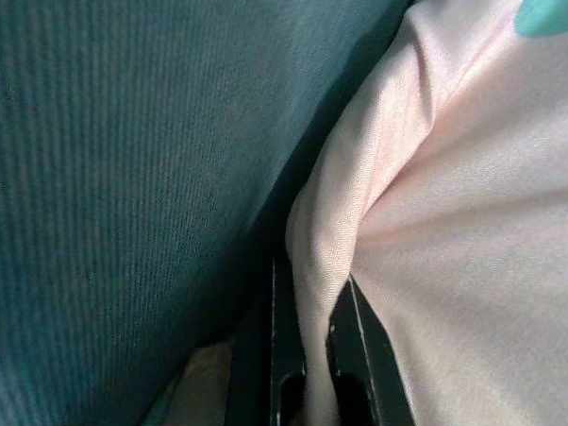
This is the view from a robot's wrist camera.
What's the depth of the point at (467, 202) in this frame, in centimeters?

Estimated at 9.2 centimeters.

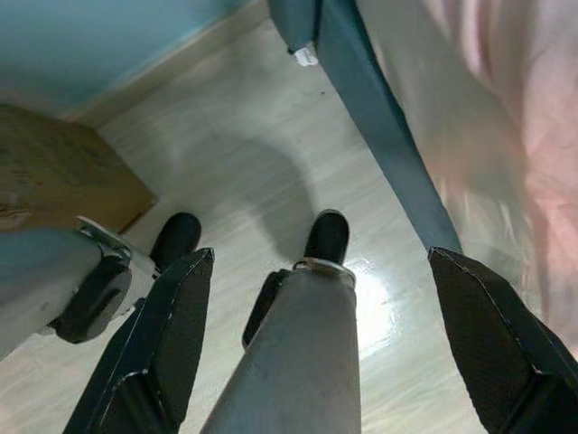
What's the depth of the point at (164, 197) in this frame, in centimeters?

Estimated at 65.8 centimeters.

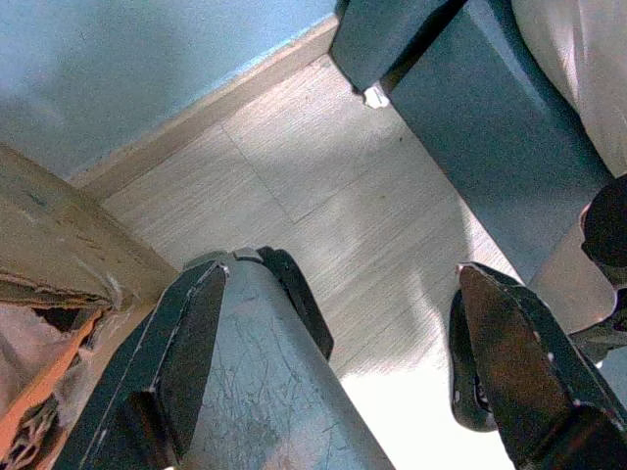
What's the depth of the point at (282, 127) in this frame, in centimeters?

Estimated at 57.2 centimeters.

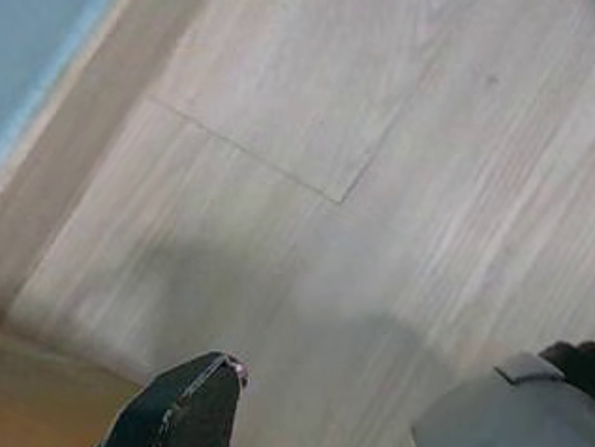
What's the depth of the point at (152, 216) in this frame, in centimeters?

Estimated at 57.3 centimeters.

